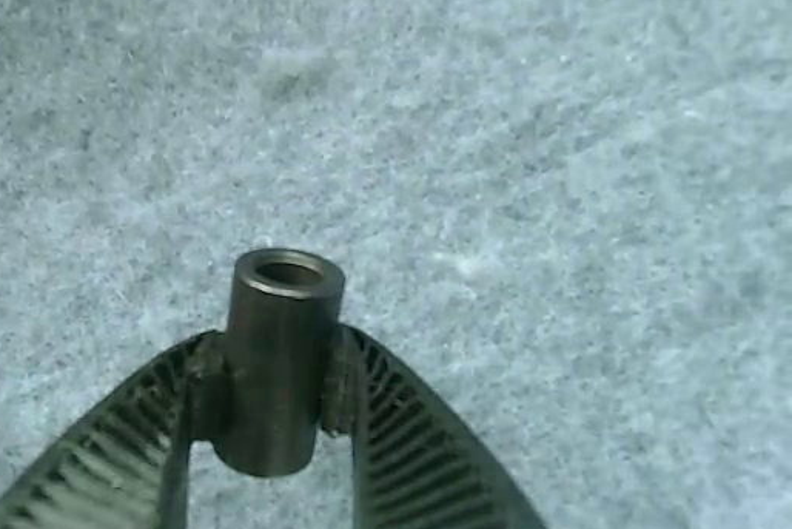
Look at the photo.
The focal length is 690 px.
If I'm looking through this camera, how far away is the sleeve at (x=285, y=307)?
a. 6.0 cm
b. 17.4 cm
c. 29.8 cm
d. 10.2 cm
d.
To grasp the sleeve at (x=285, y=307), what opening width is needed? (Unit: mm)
17 mm
